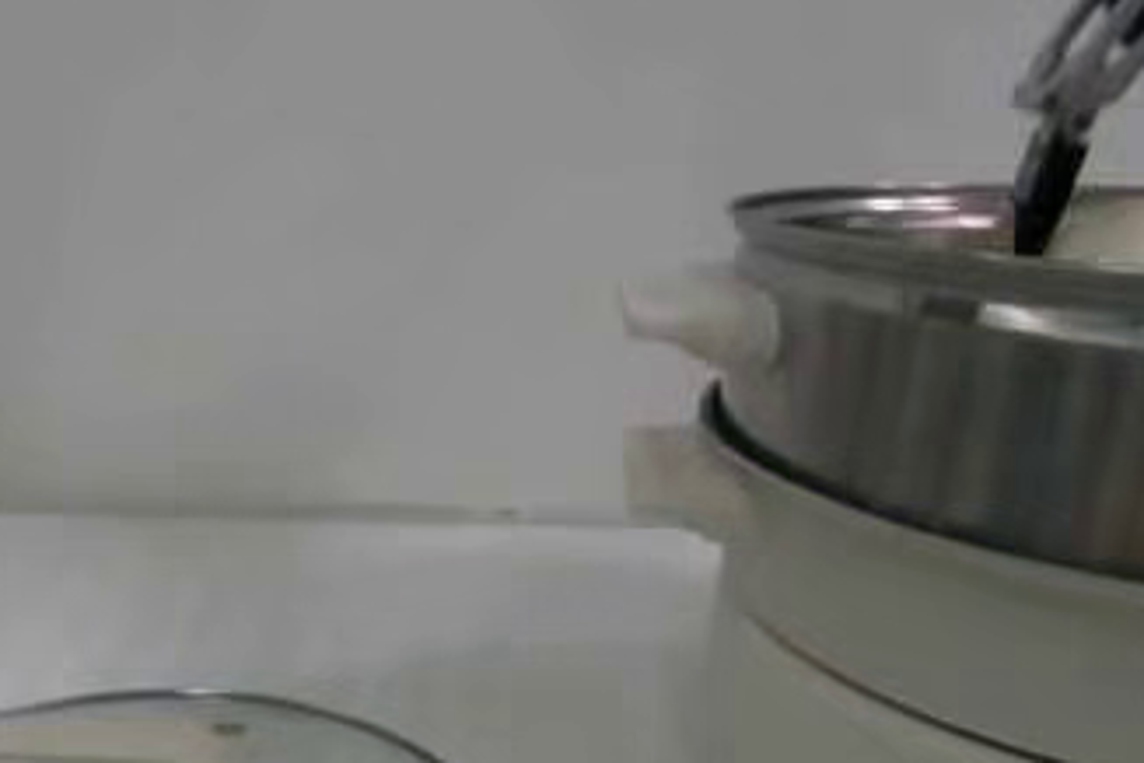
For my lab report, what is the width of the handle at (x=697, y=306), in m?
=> 0.047 m
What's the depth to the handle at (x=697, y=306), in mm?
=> 362 mm
